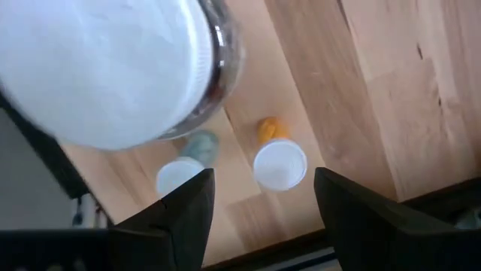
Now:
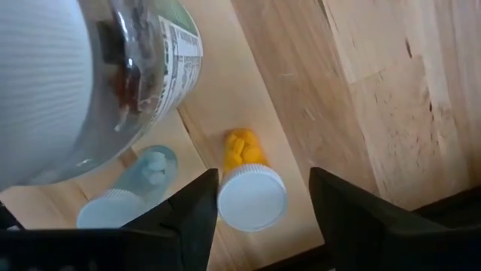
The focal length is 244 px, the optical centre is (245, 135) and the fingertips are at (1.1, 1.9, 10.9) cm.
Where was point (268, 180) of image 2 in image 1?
[293, 149]
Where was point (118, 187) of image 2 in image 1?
[185, 156]
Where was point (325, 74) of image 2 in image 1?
[346, 73]
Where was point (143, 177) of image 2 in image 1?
[194, 155]
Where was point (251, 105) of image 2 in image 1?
[282, 98]
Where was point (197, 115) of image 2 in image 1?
[237, 107]
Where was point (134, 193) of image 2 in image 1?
[197, 161]
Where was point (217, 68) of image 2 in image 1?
[256, 67]
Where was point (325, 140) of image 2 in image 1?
[344, 129]
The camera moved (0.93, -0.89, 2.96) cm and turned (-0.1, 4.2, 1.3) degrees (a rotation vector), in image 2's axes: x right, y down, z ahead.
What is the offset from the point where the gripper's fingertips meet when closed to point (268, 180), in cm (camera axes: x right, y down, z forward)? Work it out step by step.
Same point in image 1: (293, 149)
Lens distortion: small
Without the rotation = (293, 149) rotated by (0.1, -4.2, -1.3) degrees = (275, 148)
Parallax in y = 148 - 180 = -32 px
Pixels from centre = 148 - 135 = 13 px
Depth = (focal length * move down - pixels from centre * move ahead) / parallax = (244 * (-0.89) - 13 * 2.96) / (-32) = (-217.16 - 38.48) / (-32) = -255.64 / (-32) = 8.0 cm
Right of the camera = (x - centre x) * depth / focal length = (268 - 245) * 8.0 / 244 = 0.8 cm
Down from the camera = (y - centre y) * depth / focal length = (180 - 135) * 8.0 / 244 = 1.5 cm
From the fingertips = (right, down, depth) - fingertips = (0.8, 1.5, 8.0) - (1.1, 1.9, 10.9) = (-0.3, -0.4, -2.9) cm
Between the fingers? maybe
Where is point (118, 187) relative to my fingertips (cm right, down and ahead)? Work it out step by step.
Same point in image 1: (185, 156)
Lens distortion: small
Without the rotation = (185, 156) rotated by (0.1, -4.2, -1.3) degrees = (166, 158)
Parallax in x = 166 - 118 = 48 px
Pixels from centre = 166 - 245 = -79 px
Depth = (focal length * move right - pixels from centre * move ahead) / parallax = (244 * 0.93 - (-79) * 2.96) / 48 = (226.92 - (-233.84)) / 48 = 460.76 / 48 = 9.6 cm
Right of the camera = (x - centre x) * depth / focal length = (118 - 245) * 9.6 / 244 = -5.0 cm
Down from the camera = (y - centre y) * depth / focal length = (187 - 135) * 9.6 / 244 = 2.0 cm
From the fingertips = (right, down, depth) - fingertips = (-5.0, 2.0, 9.6) - (1.1, 1.9, 10.9) = (-6.1, 0.1, -1.3) cm
Between the fingers? no
